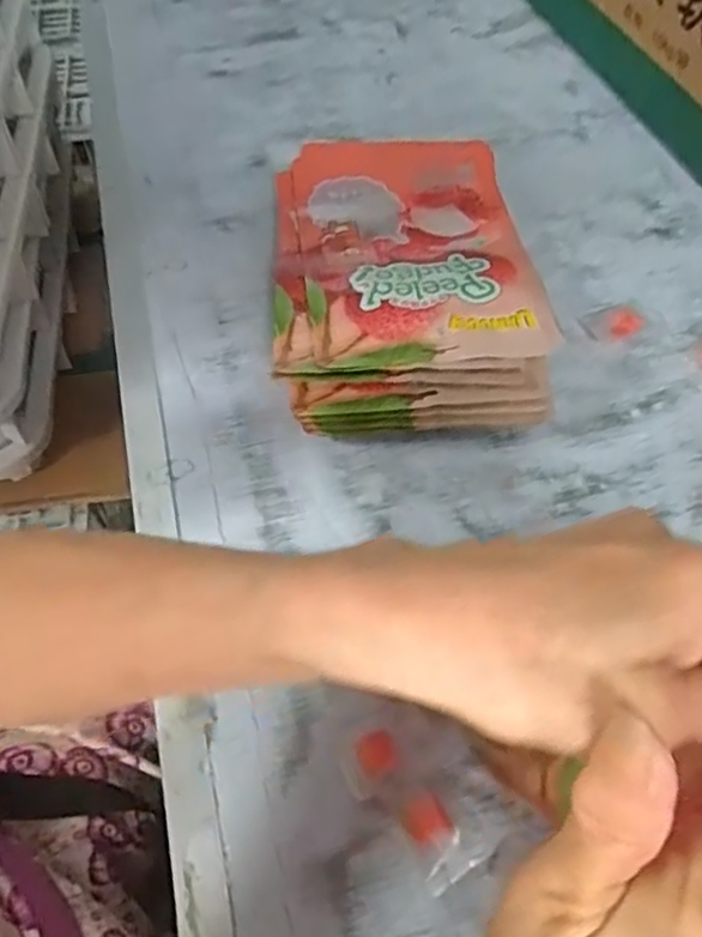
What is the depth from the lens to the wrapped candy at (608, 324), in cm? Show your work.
Edges: (584, 330), (643, 317)
Actual size across the line of sight ≈ 4.3 cm
Size in the image = √((643 - 584)² + (330 - 317)²) = 60 px
Focal length ≈ 730 px
Distance = focal length · actual size / size in the image = 730 · 4.3 / 60 = 52.3 cm
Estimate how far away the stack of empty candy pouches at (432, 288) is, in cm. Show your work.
Edges: (415, 141), (415, 430)
Actual size across the line of sight ≈ 20.9 cm
Size in the image = 430 - 141 = 289 px
Distance = focal length · actual size / size in the image = 730 · 20.9 / 289 = 52.8 cm
